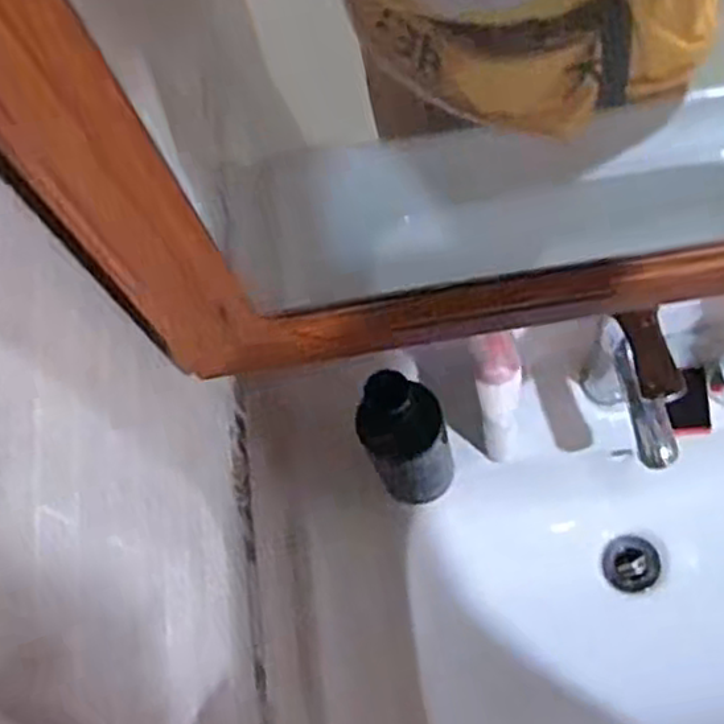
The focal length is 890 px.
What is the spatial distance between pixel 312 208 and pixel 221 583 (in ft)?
1.542

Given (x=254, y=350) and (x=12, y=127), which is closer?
(x=12, y=127)

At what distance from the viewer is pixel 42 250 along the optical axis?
1.395 ft

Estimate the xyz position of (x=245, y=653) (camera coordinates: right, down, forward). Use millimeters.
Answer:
(-77, 196, 601)

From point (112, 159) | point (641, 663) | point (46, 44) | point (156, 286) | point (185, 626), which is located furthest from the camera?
point (641, 663)

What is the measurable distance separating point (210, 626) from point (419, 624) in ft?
0.959

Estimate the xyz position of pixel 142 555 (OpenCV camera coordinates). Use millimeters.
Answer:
(-109, 99, 466)

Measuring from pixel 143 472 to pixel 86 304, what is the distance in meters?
0.093

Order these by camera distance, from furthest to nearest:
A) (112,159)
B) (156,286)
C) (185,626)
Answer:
1. (185,626)
2. (156,286)
3. (112,159)

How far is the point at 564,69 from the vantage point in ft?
2.676

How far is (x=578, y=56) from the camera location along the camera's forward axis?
0.806 meters

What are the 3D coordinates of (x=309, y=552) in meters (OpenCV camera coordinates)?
(-0.043, 0.165, 0.765)

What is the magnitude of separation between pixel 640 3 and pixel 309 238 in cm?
37.6

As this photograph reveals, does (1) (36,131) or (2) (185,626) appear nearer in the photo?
(1) (36,131)

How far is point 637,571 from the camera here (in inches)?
34.37

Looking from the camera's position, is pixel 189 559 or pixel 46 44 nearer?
pixel 46 44

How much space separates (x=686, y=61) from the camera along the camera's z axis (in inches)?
34.26

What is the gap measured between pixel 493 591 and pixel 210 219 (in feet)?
1.487

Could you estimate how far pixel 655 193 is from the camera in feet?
3.034

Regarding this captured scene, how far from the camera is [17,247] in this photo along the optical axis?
0.403m

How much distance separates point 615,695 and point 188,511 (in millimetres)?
542

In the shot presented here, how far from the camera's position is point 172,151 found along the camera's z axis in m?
0.675

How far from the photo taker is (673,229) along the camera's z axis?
932mm
